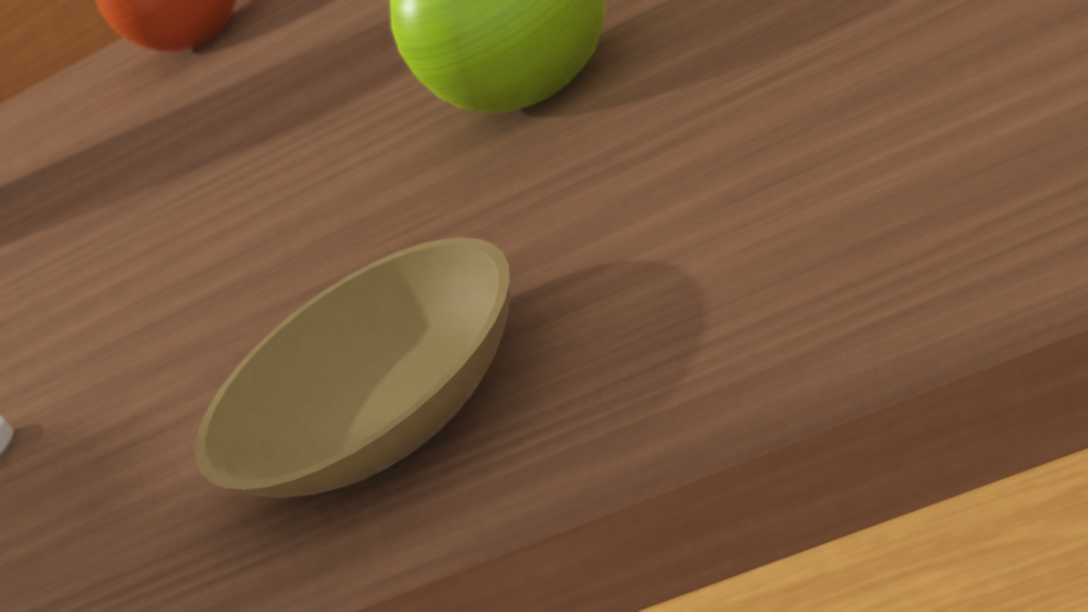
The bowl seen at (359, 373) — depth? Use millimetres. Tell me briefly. 472mm from the camera.
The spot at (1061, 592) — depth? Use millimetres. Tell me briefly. 1184mm from the camera.
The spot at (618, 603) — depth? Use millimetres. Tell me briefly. 387mm from the camera.
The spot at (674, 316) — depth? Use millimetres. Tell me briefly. 419mm from the camera.
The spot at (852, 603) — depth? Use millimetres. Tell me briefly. 1281mm from the camera.
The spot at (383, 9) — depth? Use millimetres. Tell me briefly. 734mm from the camera.
